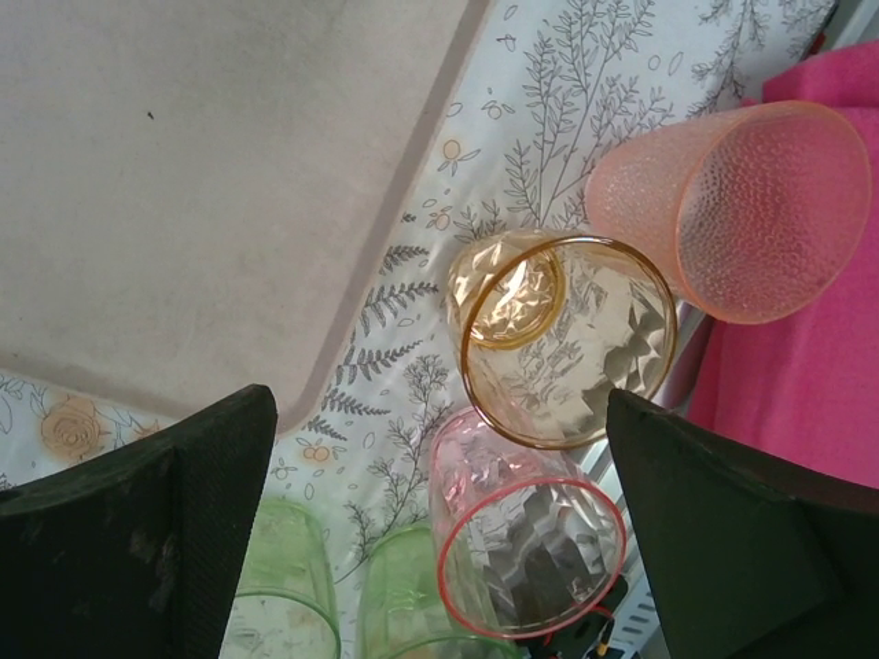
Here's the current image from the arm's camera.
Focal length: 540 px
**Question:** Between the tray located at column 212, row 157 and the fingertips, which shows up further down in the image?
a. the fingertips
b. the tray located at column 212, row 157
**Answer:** a

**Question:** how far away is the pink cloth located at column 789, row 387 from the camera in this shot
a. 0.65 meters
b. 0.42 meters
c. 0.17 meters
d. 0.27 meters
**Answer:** d

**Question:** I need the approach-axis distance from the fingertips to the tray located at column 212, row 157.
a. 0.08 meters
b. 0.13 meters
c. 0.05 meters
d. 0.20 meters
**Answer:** b

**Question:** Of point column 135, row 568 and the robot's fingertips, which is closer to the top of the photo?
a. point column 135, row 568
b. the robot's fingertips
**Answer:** b

